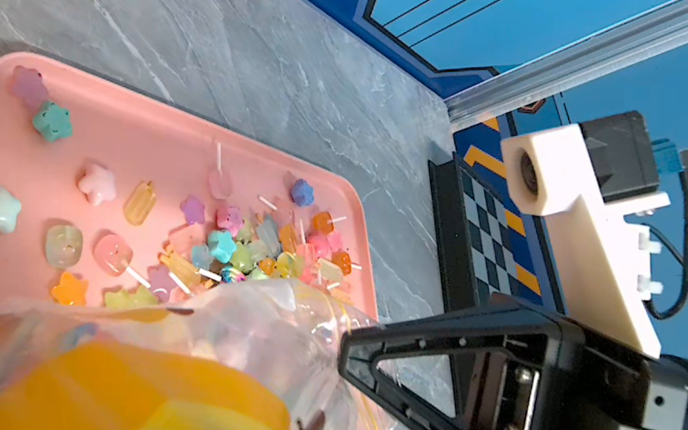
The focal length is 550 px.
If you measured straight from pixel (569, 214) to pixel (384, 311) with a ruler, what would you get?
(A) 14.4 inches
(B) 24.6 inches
A
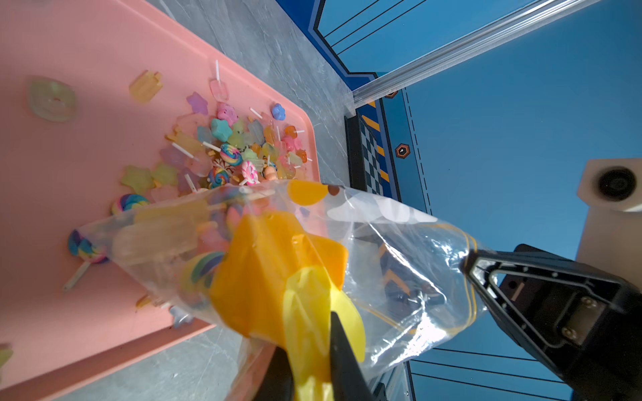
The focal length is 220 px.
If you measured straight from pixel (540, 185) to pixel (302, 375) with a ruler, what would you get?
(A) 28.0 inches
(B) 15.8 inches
A
